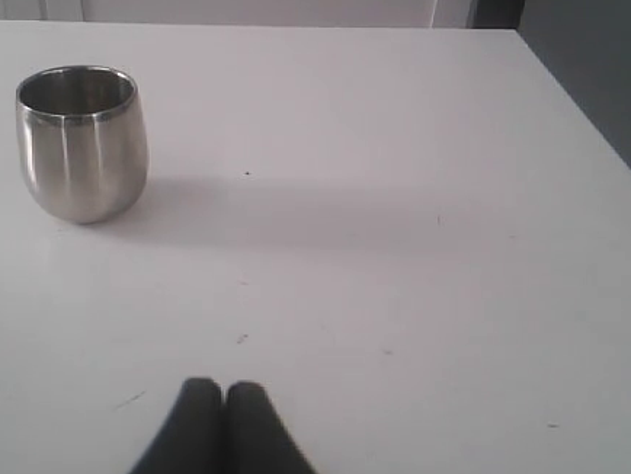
Operator: The small steel cup near (x=66, y=169) width? Give it in centimetres. Just the number.
Robot: 7.1
